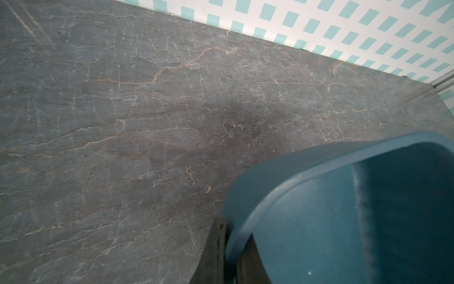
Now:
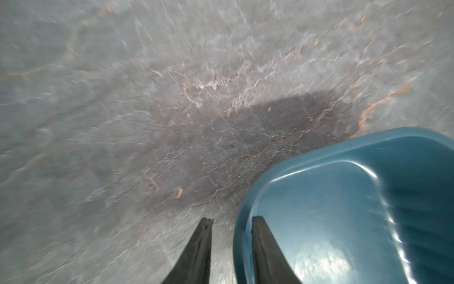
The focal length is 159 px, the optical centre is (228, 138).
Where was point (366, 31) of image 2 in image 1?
[329, 124]
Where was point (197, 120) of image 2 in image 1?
[228, 145]
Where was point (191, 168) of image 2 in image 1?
[220, 175]
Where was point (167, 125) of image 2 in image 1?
[208, 142]
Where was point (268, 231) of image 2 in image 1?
moved
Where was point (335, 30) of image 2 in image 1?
[313, 118]
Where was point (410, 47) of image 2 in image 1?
[352, 139]
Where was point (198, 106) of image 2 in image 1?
[230, 136]
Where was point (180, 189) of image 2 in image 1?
[209, 187]
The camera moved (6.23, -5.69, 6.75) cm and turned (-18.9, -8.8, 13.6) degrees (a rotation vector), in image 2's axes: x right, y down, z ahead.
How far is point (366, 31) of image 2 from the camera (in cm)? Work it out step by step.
In image 1: (329, 124)
Lens distortion: small, but non-square pixels can throw off triangulation
Estimated depth ≈ 18.9 cm
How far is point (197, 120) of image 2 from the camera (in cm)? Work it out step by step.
In image 1: (228, 145)
Lens distortion: small
Without the rotation = (228, 145) rotated by (18.9, 8.8, -13.6) degrees = (248, 88)
Disparity in x = 248 - 197 = 51 px
Pixels from centre = 248 - 228 = 20 px
Depth = (focal length * move right - pixels from centre * move ahead) / disparity = (159 * 6.23 - 20 * 6.75) / 51 = (990.57 - 135) / 51 = 855.57 / 51 = 16.8 cm
